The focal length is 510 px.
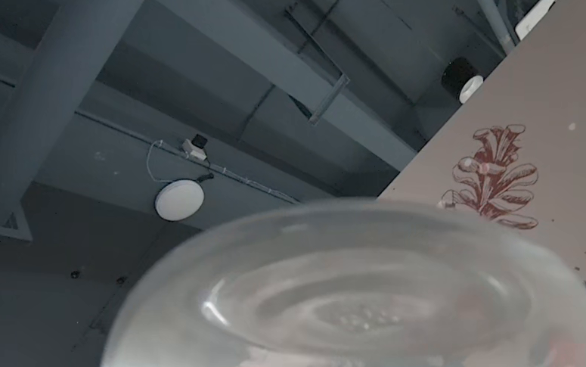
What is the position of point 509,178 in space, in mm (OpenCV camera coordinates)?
(296, -4, 673)

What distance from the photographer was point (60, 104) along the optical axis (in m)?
1.763

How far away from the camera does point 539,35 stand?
697mm

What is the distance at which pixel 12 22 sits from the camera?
212.8 cm

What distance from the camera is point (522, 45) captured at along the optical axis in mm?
706

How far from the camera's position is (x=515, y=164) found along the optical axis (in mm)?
672

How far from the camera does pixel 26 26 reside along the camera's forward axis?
2155 mm

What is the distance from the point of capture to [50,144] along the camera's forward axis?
72.57 inches

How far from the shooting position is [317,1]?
2.899m

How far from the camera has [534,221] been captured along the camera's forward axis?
2.088 feet

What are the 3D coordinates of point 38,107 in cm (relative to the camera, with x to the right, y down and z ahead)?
(-77.2, -19.4, 175.6)

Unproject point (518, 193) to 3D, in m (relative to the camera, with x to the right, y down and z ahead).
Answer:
(0.303, 0.013, 0.659)
